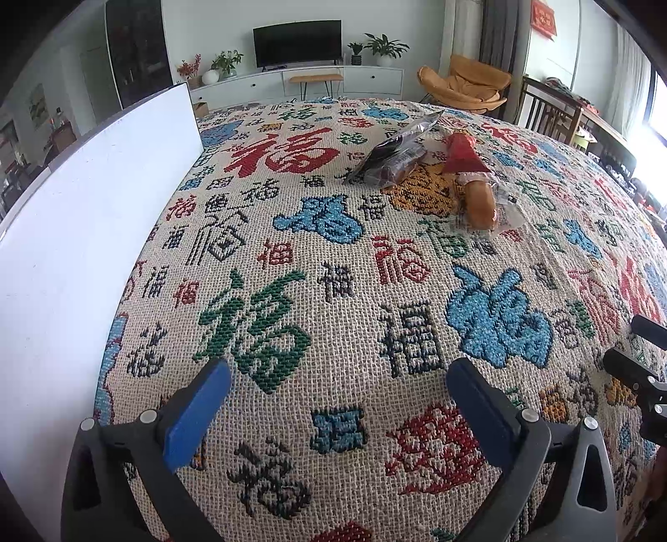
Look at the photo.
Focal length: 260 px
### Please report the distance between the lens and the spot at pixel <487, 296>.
13.1 cm

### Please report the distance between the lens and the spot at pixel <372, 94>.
198.0 cm

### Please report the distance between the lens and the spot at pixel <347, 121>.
29.3 cm

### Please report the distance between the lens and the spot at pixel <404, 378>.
10.6 cm

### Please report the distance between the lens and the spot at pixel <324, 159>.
22.2 cm

